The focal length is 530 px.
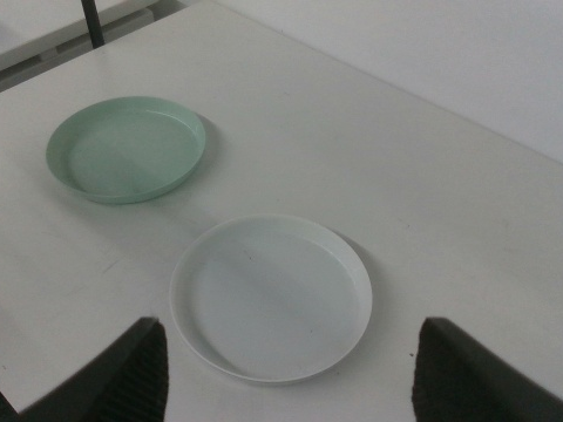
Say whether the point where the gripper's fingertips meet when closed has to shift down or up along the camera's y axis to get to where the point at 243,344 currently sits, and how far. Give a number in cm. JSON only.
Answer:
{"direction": "down", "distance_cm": 8.4}

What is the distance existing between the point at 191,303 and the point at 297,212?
0.157 meters

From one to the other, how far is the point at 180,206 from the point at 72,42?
47.1cm

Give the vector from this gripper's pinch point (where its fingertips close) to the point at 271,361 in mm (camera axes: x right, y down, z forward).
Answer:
(-11, 96, 332)

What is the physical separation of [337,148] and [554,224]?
249 millimetres

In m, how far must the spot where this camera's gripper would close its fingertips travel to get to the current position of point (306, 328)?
0.363

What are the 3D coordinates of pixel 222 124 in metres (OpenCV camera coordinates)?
(-0.076, -0.111, 0.680)

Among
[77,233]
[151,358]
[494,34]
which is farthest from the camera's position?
[494,34]

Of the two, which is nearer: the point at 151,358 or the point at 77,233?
the point at 151,358

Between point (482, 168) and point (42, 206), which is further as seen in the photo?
point (482, 168)

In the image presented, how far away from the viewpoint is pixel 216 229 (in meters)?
0.534

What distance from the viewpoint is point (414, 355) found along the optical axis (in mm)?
462

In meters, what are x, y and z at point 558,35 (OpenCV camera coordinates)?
(0.296, -0.188, 0.584)

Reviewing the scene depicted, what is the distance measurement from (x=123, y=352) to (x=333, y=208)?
495 mm

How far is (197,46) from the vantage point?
0.816m

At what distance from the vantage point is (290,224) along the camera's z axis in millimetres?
550

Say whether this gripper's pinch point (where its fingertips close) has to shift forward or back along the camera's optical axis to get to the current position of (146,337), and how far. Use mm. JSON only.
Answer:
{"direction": "back", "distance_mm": 18}

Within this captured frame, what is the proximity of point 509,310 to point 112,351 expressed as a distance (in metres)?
0.471

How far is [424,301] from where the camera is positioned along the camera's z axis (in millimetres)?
500

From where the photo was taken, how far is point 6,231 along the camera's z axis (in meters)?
0.550

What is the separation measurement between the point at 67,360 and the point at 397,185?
1.263 ft

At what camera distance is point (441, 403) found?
0.344 ft

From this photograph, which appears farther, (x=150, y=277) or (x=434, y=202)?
(x=434, y=202)

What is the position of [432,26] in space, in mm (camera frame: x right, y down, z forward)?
(188, -231, 677)

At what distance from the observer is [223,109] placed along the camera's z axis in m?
0.703

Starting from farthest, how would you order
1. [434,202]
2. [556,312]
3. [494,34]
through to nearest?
[494,34], [434,202], [556,312]

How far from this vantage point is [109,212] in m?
0.571
